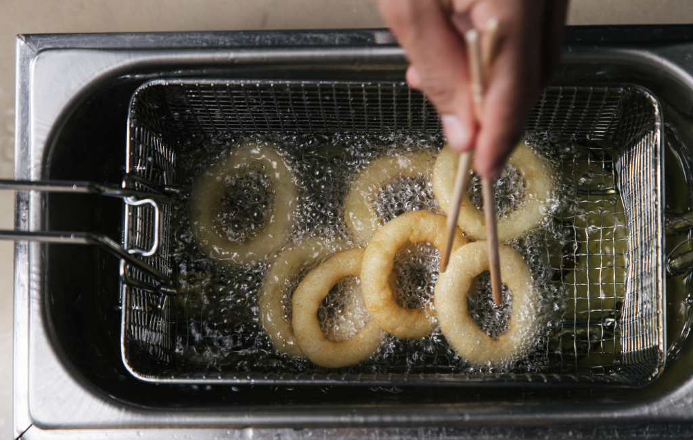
The wire mesh basket at (557, 121) is less than 250 mm from camera, true? Reply YES or NO.
Answer: NO.
The wooden chopsticks at (465, 160) is less than 200 mm from camera, true? Reply YES or NO.
Answer: NO.
The frying dough ring at (386, 263) is less than 700 mm from camera, true? Reply YES or NO.
Answer: YES.
The surface at (296, 254) is less than 200 mm from camera, true? Reply YES or NO.
Answer: NO.
The surface at (687, 81) is less than 300 mm from camera, true? Reply YES or NO.
Answer: NO.
The surface at (331, 361) is less than 840 mm from camera, true? Reply YES or NO.
Answer: YES.
What's the camera's distance to the surface at (566, 235) (mm)?
Answer: Approx. 446 mm.
Estimate, in the real 3D scene, the distance from the wire mesh basket at (557, 121) to the frying dough ring at (386, 263). (in mm)
Answer: Approx. 159 mm.
